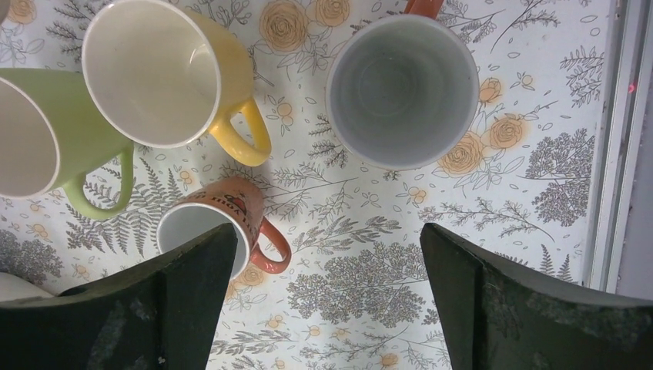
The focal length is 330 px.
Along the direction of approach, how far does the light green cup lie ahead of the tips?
3 in
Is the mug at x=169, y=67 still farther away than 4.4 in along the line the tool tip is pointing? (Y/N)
Y
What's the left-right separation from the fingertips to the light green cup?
left by 7 in
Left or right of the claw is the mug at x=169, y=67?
left
